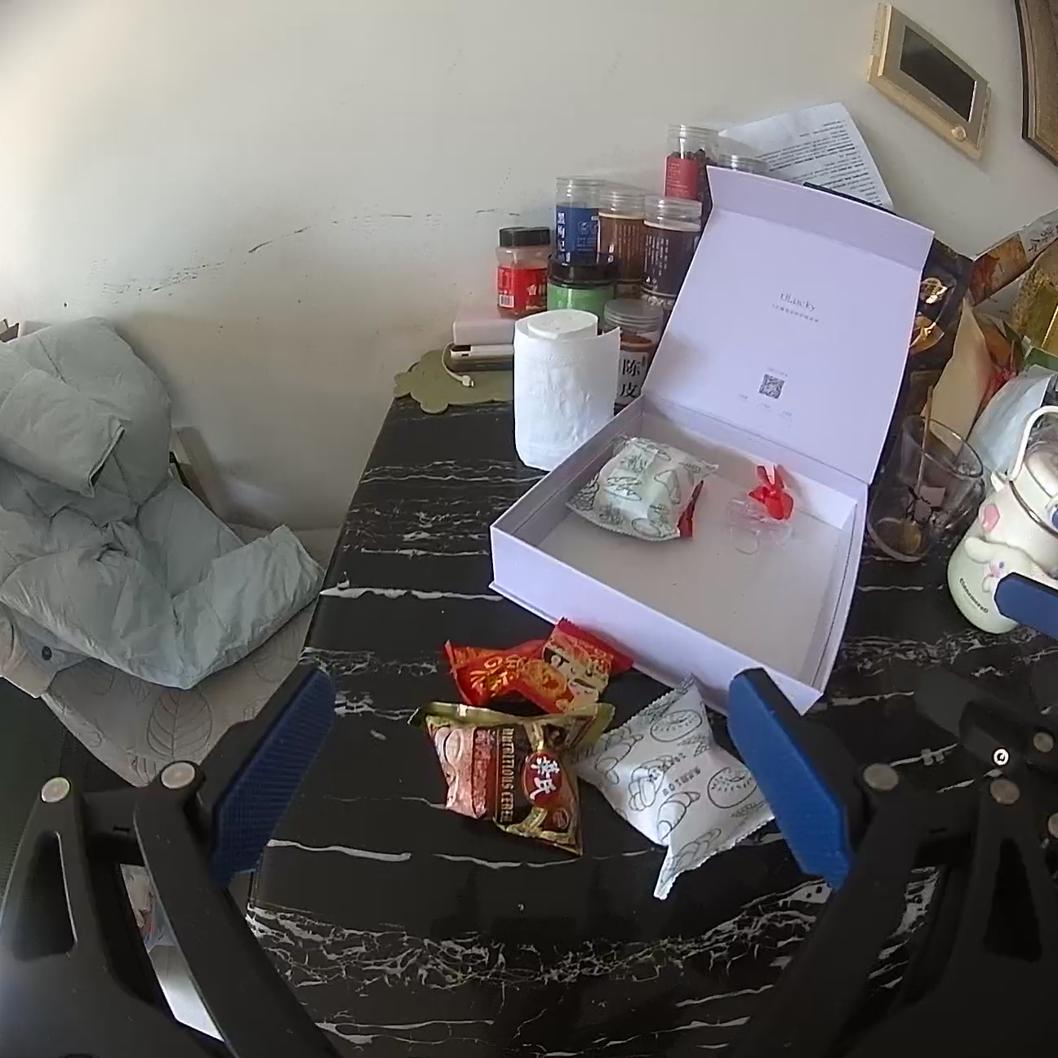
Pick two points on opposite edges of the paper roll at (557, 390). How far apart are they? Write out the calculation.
Real span ≈ 8.7 cm
Endpoints: (513, 390), (616, 390)
Apparent span = 616 - 513 = 103 px
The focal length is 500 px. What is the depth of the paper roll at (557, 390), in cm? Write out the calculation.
Depth = focal length · real span / apparent span = 500 · 8.7 / 103 = 42.2 cm
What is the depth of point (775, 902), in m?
0.186
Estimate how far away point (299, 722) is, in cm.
9.0
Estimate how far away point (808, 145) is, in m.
0.408
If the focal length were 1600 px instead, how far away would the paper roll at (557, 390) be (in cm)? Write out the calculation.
Depth = focal length · real span / apparent span = 1600 · 8.7 / 103 = 135.1 cm
